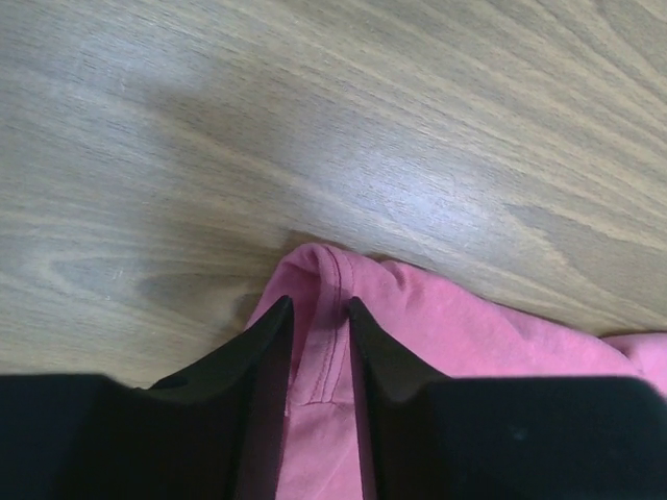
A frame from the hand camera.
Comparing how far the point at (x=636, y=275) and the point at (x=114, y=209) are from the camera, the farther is the point at (x=636, y=275).
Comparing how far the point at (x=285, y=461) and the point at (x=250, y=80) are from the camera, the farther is the point at (x=285, y=461).
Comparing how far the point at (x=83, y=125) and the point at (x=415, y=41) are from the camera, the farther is the point at (x=415, y=41).
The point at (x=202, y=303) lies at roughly 16 centimeters from the camera.
